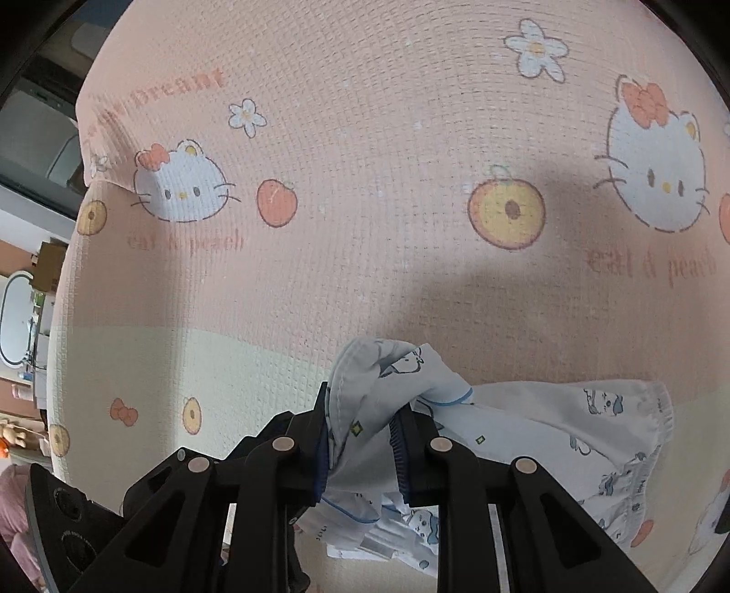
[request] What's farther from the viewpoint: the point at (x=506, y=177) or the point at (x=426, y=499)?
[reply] the point at (x=506, y=177)
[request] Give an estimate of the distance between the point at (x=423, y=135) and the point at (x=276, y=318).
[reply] 255 millimetres
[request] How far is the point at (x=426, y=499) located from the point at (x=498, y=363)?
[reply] 154 millimetres
